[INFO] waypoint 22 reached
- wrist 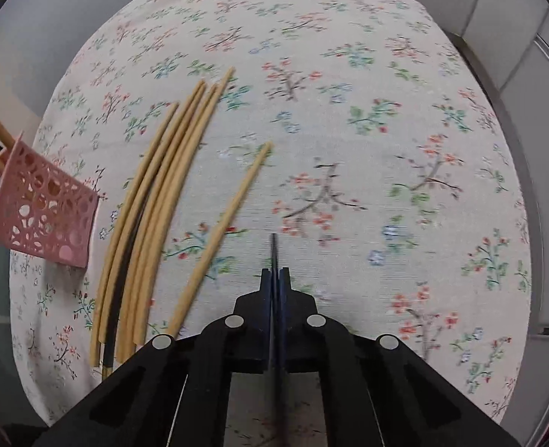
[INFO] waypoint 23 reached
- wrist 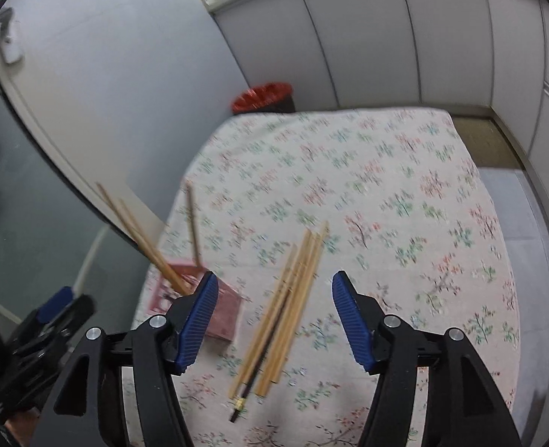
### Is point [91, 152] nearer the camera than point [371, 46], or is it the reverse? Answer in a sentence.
Point [91, 152] is nearer.

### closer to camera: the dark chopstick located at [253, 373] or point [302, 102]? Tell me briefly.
Should be the dark chopstick located at [253, 373].

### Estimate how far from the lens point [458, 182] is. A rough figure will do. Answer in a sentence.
I'd say 283 mm.

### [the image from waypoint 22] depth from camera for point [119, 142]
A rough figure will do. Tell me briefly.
173 mm or so.

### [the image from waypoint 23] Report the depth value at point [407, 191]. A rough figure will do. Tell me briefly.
Somewhere near 317 mm.

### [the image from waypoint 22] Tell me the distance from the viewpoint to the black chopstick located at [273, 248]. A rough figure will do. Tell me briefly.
Close to 132 mm.

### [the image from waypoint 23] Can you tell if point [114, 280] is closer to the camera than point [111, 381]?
No.

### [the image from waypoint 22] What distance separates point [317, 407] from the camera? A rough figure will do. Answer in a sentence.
The depth is 104 mm.

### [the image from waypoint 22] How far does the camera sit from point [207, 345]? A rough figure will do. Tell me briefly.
About 66 mm.

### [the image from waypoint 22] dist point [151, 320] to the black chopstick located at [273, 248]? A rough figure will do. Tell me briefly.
roughly 95 mm

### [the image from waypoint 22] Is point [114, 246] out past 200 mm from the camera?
No.

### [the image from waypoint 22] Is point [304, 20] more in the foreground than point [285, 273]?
No.

